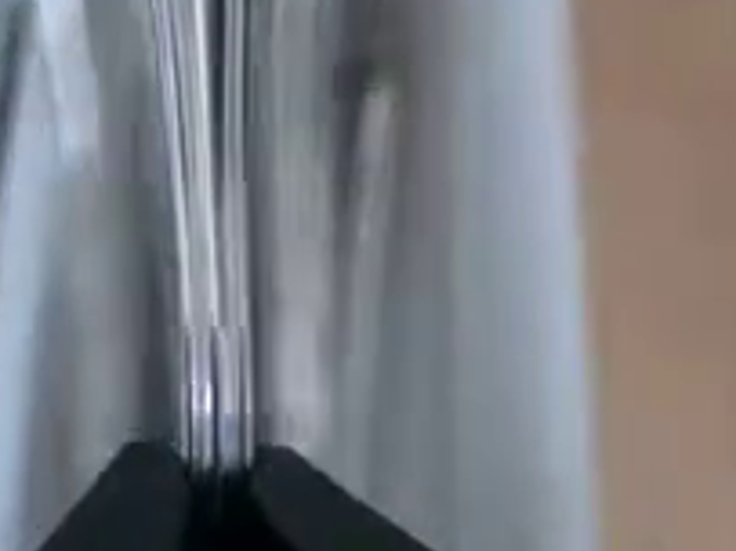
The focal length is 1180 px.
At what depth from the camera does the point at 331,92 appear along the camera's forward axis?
0.547ft

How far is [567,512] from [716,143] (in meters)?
0.087

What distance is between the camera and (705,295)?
18.3 cm

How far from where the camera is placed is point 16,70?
162 mm

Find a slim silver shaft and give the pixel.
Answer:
(201,367)

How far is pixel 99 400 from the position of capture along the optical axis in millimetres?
139

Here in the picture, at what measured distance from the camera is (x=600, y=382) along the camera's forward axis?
177 millimetres

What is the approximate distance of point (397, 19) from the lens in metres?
0.170

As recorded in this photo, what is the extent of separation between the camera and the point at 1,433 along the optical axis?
0.436 ft

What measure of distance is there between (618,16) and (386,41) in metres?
0.045

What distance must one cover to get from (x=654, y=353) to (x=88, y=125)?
0.086m

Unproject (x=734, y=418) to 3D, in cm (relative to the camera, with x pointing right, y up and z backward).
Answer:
(4.9, -2.0, -17.7)

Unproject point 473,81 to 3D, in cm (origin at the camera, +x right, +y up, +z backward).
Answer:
(1.1, 2.3, -14.5)

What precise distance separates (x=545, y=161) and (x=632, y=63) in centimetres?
6.7

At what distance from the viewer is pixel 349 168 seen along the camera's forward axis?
16.4 centimetres
